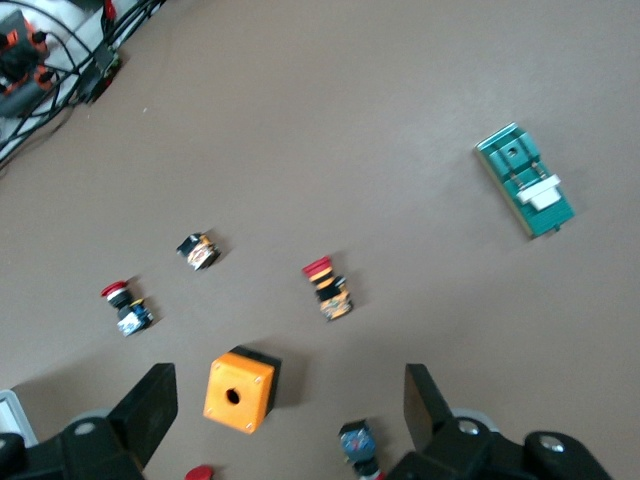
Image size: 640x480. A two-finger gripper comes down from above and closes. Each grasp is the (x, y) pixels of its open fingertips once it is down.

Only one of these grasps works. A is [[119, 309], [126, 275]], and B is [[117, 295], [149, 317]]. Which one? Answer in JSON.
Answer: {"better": "A", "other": "too_narrow"}

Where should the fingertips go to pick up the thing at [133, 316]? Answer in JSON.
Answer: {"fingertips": [[124, 276], [147, 331]]}

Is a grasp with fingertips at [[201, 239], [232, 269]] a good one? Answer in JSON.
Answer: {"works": false, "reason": "finger_hits_object"}

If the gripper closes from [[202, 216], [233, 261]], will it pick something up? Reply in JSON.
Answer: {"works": false, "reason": "slips"}

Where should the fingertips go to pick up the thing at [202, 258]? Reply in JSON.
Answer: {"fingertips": [[192, 271], [214, 225]]}

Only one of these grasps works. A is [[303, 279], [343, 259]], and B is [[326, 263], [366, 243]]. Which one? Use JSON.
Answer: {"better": "A", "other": "finger_hits_object"}

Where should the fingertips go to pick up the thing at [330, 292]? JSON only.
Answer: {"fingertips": [[313, 295], [353, 277]]}

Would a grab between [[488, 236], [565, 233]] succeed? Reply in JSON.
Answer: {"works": false, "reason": "slips"}

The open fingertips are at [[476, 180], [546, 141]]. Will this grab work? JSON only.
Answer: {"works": true}

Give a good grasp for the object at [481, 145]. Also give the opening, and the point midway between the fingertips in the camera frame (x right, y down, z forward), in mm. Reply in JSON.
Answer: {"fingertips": [[495, 196], [554, 163]], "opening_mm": 67, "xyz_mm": [219, -69, 418]}

